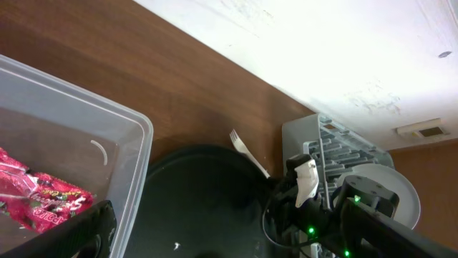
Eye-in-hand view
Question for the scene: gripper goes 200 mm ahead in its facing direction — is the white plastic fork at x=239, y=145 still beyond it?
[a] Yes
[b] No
a
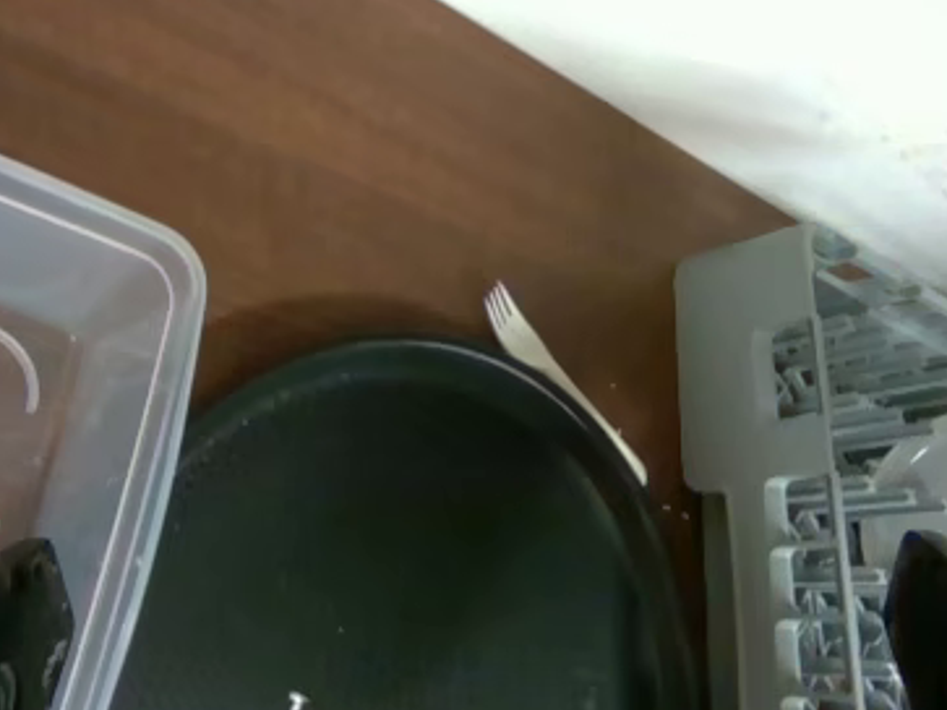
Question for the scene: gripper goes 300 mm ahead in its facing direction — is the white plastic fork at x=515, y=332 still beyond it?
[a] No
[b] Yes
b
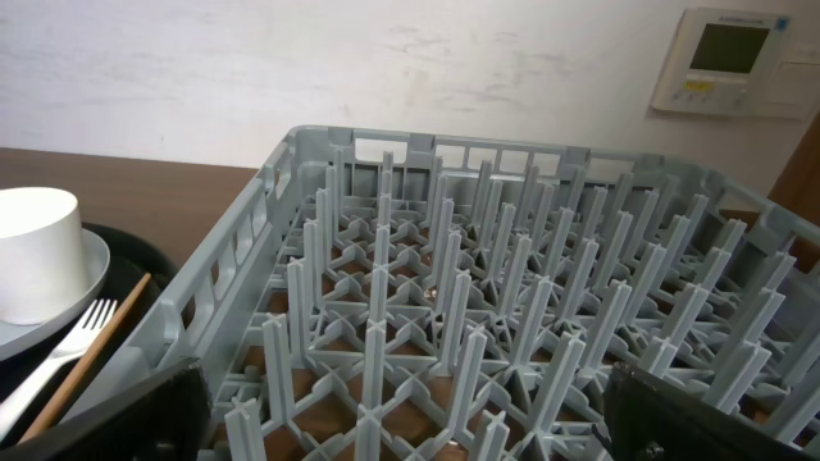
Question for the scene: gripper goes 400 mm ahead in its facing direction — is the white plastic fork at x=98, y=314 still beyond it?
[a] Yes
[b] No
b
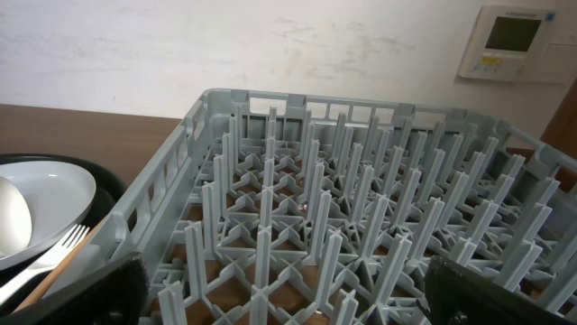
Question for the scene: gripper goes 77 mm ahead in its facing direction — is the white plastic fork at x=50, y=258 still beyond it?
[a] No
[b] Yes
b
